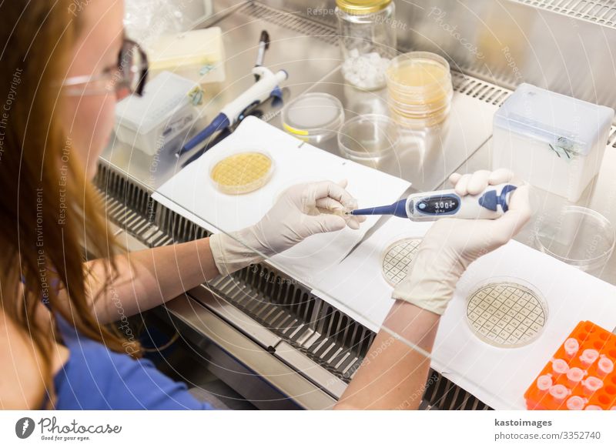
Which is the far one, the clear plastic container seen at (156, 113) or the petri dish with grid pattern seen at (507, 313)? Answer in a sentence.
The farther one is the clear plastic container.
Edge to edge, how wide is the stacked petri dish seen at (419, 89)? Measure in inches. A rough figure will do. Tell me briefly.
About 3 inches across.
More than 6.7 inches wide: is that true of the petri dish with grid pattern seen at (507, 313)? Return a boolean.
false
Distance between the clear plastic container seen at (156, 113) and the stacked petri dish seen at (419, 89) please
Measure in inches. A rough figure will do. Tell me briefly.
Around 14 inches, point to point.
